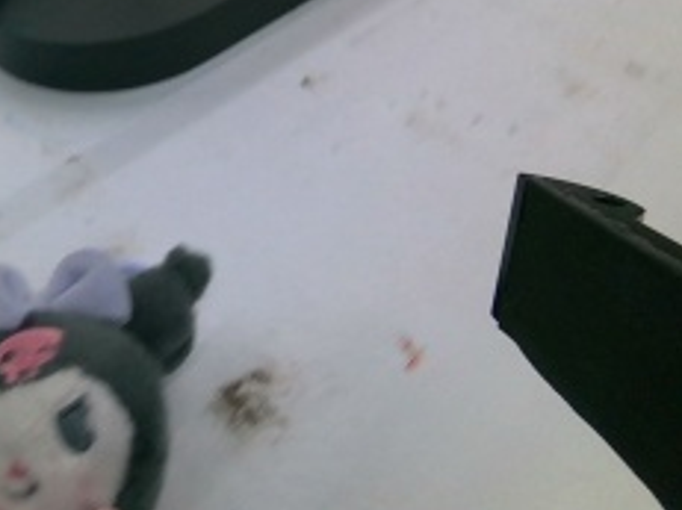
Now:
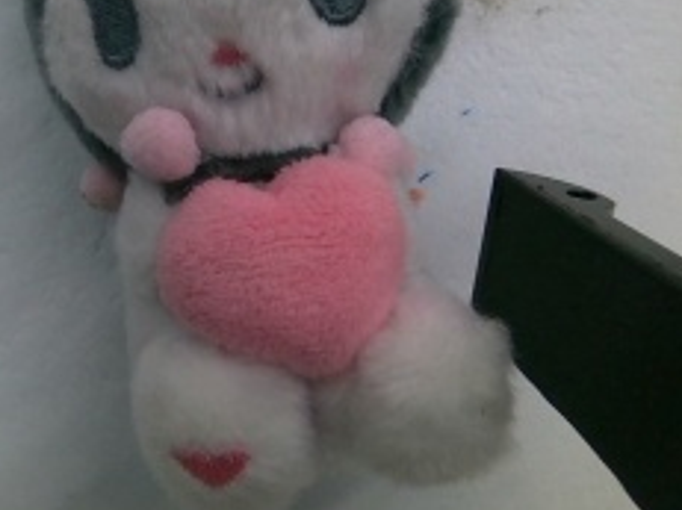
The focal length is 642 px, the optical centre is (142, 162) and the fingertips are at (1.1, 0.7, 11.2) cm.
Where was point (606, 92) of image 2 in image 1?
[320, 500]
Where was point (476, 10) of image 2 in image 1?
[233, 441]
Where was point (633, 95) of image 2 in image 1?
[341, 504]
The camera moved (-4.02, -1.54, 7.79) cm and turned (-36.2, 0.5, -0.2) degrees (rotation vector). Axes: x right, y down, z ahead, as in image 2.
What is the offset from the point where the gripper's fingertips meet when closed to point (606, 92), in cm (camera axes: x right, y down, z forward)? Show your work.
Same point in image 1: (320, 500)
Lens distortion: small
Corrected for the turn = (320, 500) rotated by (36.2, -0.5, 0.2) degrees = (295, 67)
Disparity in x = 295 - 606 = -311 px
Pixels from centre = 295 - 142 = 153 px
Depth = (focal length · move right - pixels from centre · move ahead) / disparity = (642 · (-4.02) - 153 · 7.79) / (-311) = (-2580.84 - 1191.87) / (-311) = -3772.71 / (-311) = 12.1 cm
Right of the camera ≈ 8.9 cm
Down from the camera ≈ -1.3 cm
From the fingertips = (right, down, depth) - fingertips = (8.9, -1.3, 12.1) - (1.1, 0.7, 11.2) = (7.8, -2.0, 0.9) cm
Between the fingers? no
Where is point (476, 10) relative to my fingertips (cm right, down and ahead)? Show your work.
Same point in image 1: (233, 441)
Lens distortion: small
Corrected for the turn = (233, 441) rotated by (36.2, -0.5, 0.2) degrees = (222, 17)
Disparity in x = 222 - 476 = -254 px
Pixels from centre = 222 - 142 = 80 px
Depth = (focal length · move right - pixels from centre · move ahead) / disparity = (642 · (-4.02) - 80 · 7.79) / (-254) = (-2580.84 - 623.2) / (-254) = -3204.04 / (-254) = 12.6 cm
Right of the camera = (x - centre x) · depth / focal length = (476 - 142) · 12.6 / 642 = 6.6 cm
Down from the camera = (y - centre y) · depth / focal length = (10 - 162) · 12.6 / 642 = -3.0 cm
From the fingertips = (right, down, depth) - fingertips = (6.6, -3.0, 12.6) - (1.1, 0.7, 11.2) = (5.5, -3.7, 1.4) cm
Between the fingers? no
